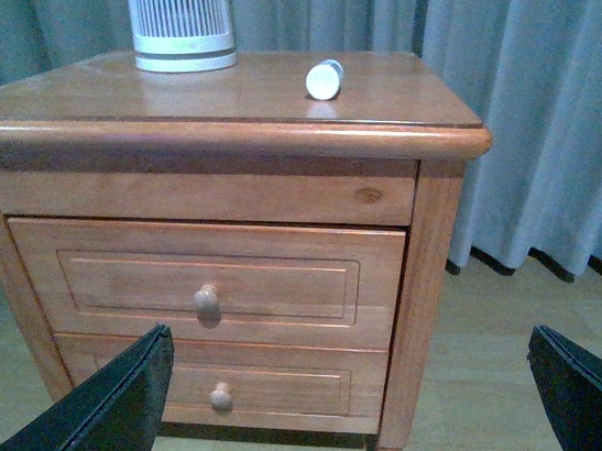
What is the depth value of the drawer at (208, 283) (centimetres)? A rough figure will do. The depth is 43 cm.
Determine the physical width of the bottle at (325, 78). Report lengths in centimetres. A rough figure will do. Just about 3 cm.
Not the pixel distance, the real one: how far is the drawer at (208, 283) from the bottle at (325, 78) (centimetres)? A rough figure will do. Just about 22 cm.
